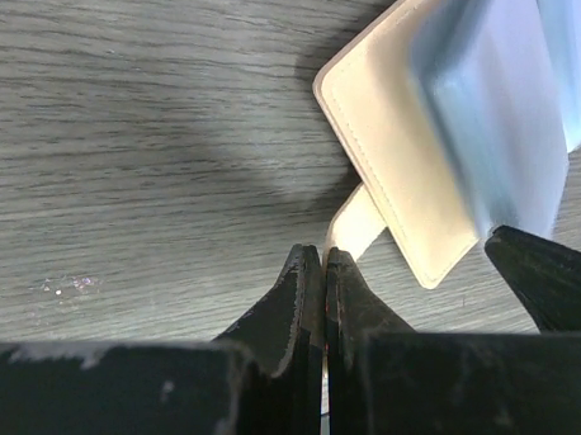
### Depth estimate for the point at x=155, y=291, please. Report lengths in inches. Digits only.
5.9

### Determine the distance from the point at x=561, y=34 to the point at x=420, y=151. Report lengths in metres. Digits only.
0.066

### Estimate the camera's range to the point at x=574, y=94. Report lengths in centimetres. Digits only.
17.8

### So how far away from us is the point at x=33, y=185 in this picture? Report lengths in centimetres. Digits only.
12.1

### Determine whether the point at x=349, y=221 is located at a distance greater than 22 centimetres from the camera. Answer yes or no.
No

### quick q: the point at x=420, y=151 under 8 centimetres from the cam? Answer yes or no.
No

